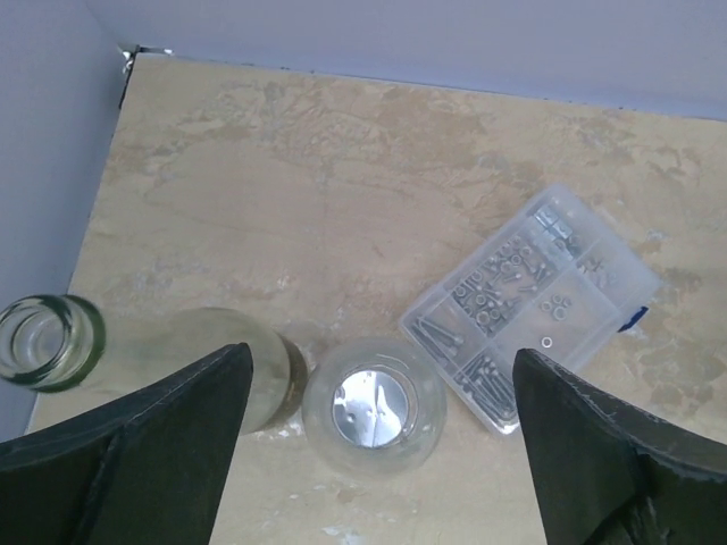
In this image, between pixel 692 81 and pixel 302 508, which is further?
pixel 692 81

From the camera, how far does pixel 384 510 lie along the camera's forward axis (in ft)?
1.366

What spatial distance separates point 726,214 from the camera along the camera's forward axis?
46.8 centimetres

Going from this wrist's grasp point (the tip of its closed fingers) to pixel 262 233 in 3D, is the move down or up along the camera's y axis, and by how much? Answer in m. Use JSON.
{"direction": "up", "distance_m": 0.063}

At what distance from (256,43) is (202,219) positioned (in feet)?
0.626

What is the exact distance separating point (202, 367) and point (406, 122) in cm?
43.8

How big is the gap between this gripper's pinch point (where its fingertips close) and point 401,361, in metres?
0.172

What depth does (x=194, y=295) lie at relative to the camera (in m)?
0.474

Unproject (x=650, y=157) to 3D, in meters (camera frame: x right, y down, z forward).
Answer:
(0.302, -0.121, 0.489)

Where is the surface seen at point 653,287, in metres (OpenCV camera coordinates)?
(0.256, 0.014, 0.409)

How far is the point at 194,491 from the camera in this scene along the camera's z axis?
109mm

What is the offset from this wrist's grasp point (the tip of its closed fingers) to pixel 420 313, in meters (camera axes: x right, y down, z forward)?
(0.044, 0.010, 0.269)

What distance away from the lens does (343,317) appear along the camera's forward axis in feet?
1.514

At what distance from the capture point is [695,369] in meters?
0.431

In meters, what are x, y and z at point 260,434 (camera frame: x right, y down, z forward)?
(-0.089, 0.142, 0.438)

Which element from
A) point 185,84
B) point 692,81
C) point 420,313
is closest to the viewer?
point 420,313

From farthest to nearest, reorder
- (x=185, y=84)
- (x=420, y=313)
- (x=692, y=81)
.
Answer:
(x=185, y=84)
(x=692, y=81)
(x=420, y=313)

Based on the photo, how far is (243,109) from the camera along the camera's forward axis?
0.524m

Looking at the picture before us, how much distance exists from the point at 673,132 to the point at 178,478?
57.2 cm

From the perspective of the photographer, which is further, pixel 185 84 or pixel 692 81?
pixel 185 84

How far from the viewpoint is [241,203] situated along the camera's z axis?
49.6cm

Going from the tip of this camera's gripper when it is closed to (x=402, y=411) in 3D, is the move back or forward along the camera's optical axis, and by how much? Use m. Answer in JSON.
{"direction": "forward", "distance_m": 0.146}

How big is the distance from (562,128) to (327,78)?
25.6cm

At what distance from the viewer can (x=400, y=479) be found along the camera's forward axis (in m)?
0.422

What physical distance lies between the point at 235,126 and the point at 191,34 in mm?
105
